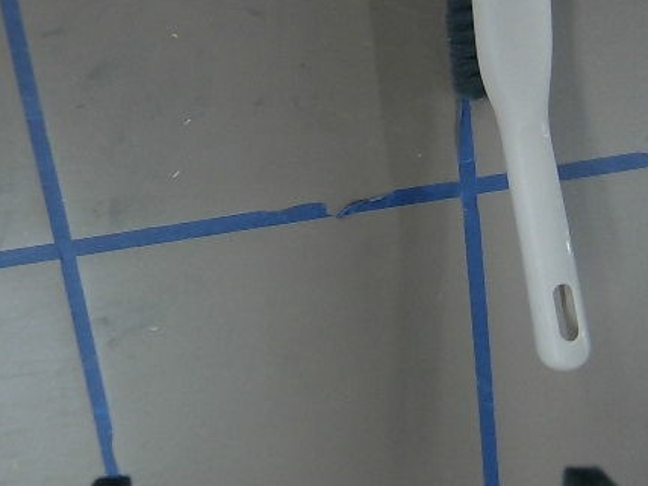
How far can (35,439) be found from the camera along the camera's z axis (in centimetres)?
42.9

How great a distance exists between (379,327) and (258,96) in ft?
0.515

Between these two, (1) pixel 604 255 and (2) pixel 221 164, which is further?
(1) pixel 604 255

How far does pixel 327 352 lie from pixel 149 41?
8.24 inches

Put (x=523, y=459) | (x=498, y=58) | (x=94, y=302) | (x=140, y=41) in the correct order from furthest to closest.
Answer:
1. (x=523, y=459)
2. (x=94, y=302)
3. (x=140, y=41)
4. (x=498, y=58)

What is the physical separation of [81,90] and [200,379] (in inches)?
7.26

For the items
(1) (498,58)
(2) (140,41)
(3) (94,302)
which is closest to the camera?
(1) (498,58)

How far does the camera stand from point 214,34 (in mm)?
381

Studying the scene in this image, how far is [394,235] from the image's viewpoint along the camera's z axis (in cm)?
41.9

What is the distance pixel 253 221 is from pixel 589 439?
260 mm

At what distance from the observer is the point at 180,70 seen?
384 millimetres

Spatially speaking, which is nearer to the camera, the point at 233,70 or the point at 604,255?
the point at 233,70

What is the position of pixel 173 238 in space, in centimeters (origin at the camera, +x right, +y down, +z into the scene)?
(-8.8, -0.3, 40.7)

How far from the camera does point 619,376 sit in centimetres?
45.5

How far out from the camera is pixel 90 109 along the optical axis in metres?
0.384

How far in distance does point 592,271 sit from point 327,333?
16.5cm

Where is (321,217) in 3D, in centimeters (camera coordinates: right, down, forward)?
(-0.2, -1.5, 41.2)

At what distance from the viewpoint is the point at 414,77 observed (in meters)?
0.397

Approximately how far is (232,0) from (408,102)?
0.112m

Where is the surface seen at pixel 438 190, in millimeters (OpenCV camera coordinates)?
(67, -31, 415)

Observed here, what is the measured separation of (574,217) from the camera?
1.400 ft

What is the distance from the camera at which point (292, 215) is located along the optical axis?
1.346 ft

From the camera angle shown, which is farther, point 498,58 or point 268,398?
point 268,398
